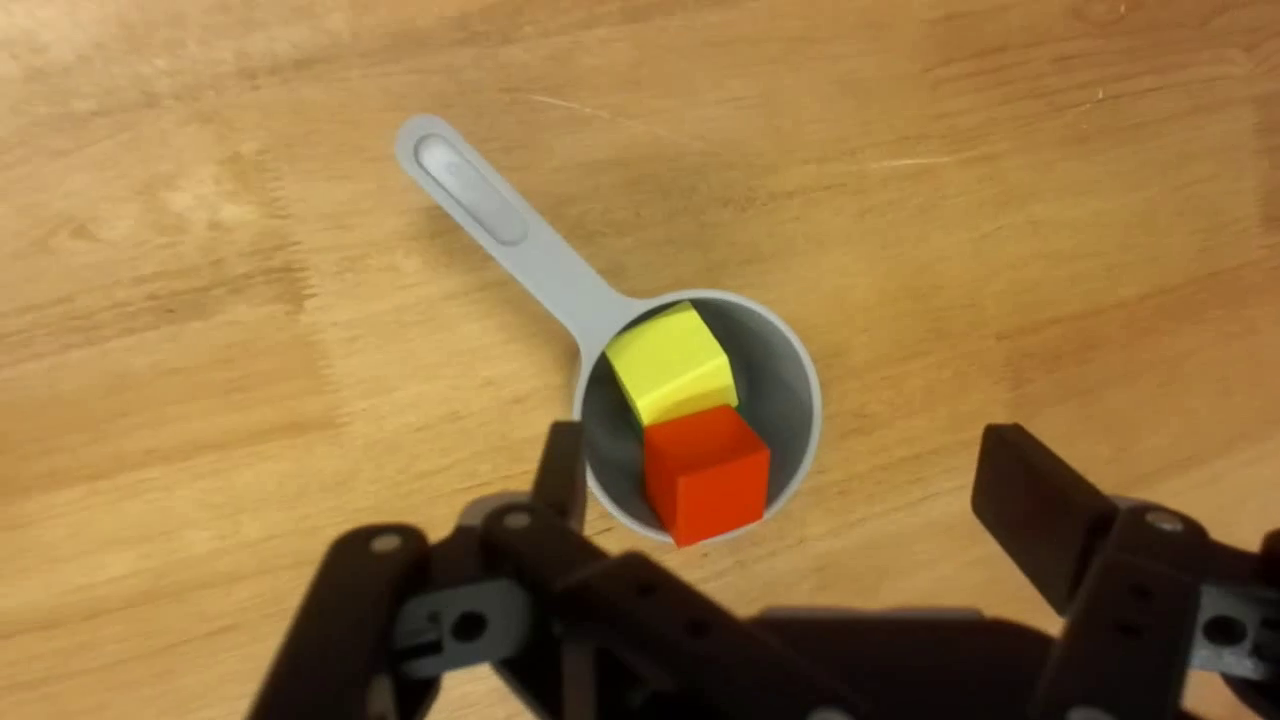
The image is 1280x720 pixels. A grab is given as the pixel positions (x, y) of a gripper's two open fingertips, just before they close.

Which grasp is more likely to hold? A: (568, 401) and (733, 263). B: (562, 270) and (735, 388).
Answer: A

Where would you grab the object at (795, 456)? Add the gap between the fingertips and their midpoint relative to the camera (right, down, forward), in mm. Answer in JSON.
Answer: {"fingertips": [[529, 362], [722, 252]], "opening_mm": 79, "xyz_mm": [-5, -20, 260]}

